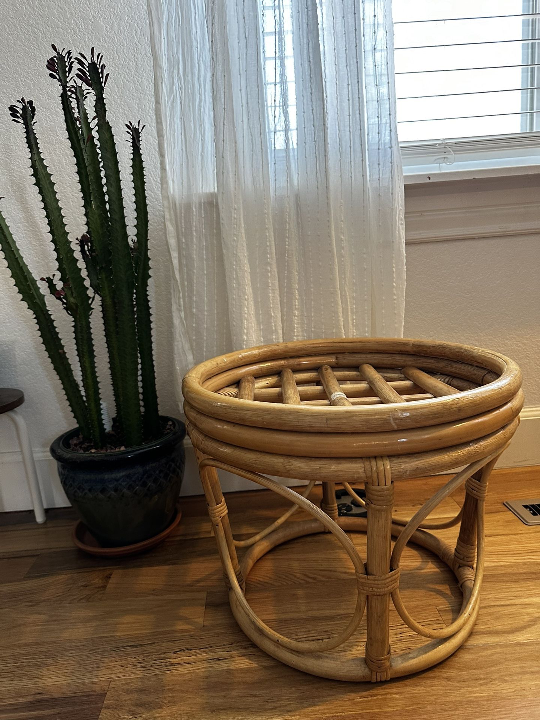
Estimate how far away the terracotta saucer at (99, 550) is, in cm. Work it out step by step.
Edge pixels: (72, 537), (178, 524)
Real size: about 23.1 cm
Size in the image = sqrt((178 - 72)^2 + (537 - 524)^2) = 107 px
Focal length: about 520 px
Depth = focal length * real size / size in the image = 520 * 23.1 / 107 = 112.3 cm
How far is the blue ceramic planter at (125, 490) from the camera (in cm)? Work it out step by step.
Edge pixels: (50, 454), (185, 455)
Real size: about 27.9 cm
Size in the image = sqrt((185 - 50)^2 + (455 - 454)^2) = 135 px
Depth = focal length * real size / size in the image = 520 * 27.9 / 135 = 107.5 cm
